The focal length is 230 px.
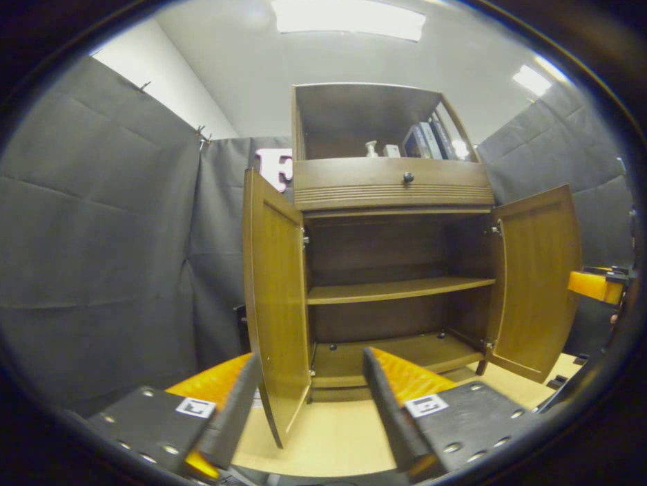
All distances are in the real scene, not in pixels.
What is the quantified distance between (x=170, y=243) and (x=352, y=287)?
82.5cm

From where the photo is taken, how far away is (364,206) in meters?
0.537

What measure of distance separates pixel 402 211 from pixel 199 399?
568 millimetres

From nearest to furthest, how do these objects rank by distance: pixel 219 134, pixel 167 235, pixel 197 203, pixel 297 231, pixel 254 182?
pixel 254 182
pixel 297 231
pixel 167 235
pixel 197 203
pixel 219 134

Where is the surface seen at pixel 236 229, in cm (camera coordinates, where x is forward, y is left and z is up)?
(108.6, 45.3, 7.9)

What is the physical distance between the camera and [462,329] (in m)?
0.672

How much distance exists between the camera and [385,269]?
848 millimetres

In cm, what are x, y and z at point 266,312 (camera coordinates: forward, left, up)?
(26.9, 7.4, -10.4)

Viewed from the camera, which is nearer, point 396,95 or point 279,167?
point 396,95

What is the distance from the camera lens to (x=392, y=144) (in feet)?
3.029

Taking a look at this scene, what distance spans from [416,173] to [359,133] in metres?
0.560

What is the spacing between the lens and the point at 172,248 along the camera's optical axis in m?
0.848

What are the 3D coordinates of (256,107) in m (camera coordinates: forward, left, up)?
(2.162, 0.793, 1.911)

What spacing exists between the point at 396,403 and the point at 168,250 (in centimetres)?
104.7

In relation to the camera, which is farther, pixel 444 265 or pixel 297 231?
pixel 444 265

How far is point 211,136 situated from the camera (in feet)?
4.210

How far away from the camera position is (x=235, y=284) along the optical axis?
1.019 meters

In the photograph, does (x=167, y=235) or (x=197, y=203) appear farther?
(x=197, y=203)

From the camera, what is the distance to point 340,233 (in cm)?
85.2

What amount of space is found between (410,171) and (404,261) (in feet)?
1.439

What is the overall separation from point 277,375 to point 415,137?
0.959 meters

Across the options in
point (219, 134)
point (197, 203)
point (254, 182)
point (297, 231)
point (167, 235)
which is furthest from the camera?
point (219, 134)

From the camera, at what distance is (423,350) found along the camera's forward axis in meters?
0.657
